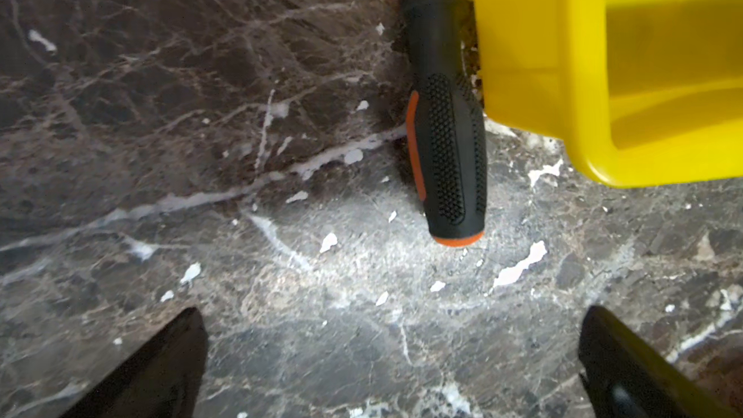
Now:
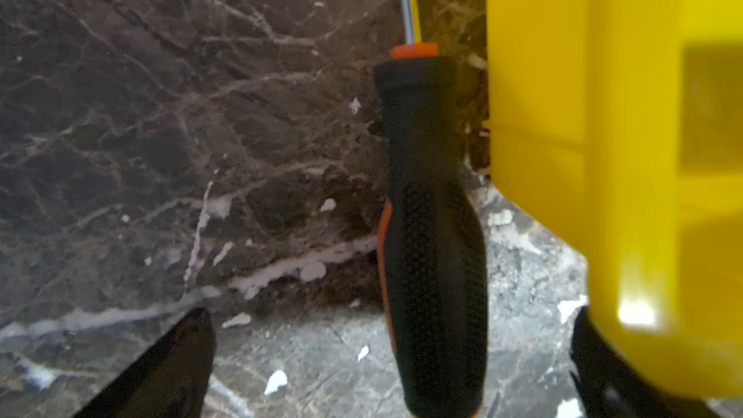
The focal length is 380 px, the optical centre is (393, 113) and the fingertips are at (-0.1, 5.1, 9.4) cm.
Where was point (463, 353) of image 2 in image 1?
[474, 189]
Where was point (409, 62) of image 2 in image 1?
out of view
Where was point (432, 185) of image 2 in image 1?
[448, 75]
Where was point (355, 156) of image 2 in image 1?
[382, 68]
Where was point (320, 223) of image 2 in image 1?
[357, 120]
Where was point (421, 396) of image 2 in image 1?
[442, 217]
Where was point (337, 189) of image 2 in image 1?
[369, 93]
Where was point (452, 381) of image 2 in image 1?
[465, 207]
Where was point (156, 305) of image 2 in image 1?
[234, 188]
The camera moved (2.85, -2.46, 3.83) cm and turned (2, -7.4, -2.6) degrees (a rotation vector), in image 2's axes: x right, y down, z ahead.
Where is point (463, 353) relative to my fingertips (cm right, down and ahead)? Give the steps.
Match in image 1: (474, 189)
Lens distortion: small
Corrected for the turn = (474, 189) rotated by (-2, 7.4, 2.6) degrees = (524, 211)
Shift in y = 211 − 353 = -142 px
Pixels from centre = 211 − 113 = 98 px
Depth = (focal length × move down − pixels from centre × move ahead) ÷ shift = (380 × (-2.46) − 98 × 3.83) ÷ (-142) = (-934.8 − 375.34) ÷ (-142) = -1310.14 ÷ (-142) = 9.2 cm
Right of the camera ≈ 1.7 cm
Down from the camera ≈ 5.5 cm
Offset = (right, down, depth) − fingertips = (1.7, 5.5, 9.2) − (-0.1, 5.1, 9.4) = (1.8, 0.4, -0.2) cm
Between the fingers? yes
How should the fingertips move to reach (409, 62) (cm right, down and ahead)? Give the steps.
Match in image 1: out of view, so can't triangulate
Depth ≈ 9.8 cm
Right of the camera = (x − centre x) × depth ÷ focal length = (409 − 393) × 9.8 ÷ 380 = 0.4 cm
Down from the camera = (y − centre y) × depth ÷ focal length = (62 − 113) × 9.8 ÷ 380 = -1.3 cm
Offset = (right, down, depth) − fingertips = (0.4, -1.3, 9.8) − (-0.1, 5.1, 9.4) = (0.5, -6.4, 0.4) cm
Between the fingers? no
